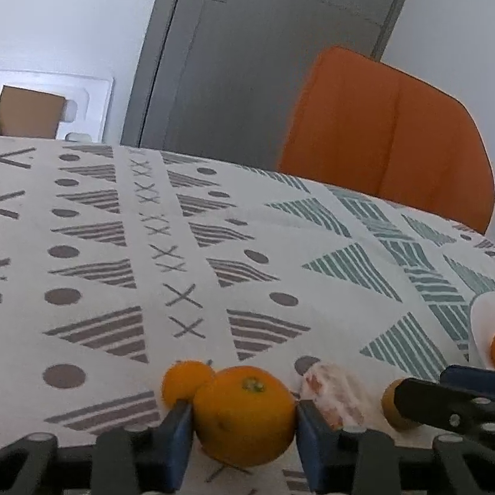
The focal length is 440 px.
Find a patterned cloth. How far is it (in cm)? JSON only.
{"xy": [110, 278], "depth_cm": 23.5}
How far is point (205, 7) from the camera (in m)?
1.261
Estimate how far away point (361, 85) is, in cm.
66.0
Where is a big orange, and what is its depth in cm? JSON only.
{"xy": [244, 414], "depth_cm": 13.7}
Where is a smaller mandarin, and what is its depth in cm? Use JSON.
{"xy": [184, 379], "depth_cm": 18.1}
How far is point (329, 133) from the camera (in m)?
0.642
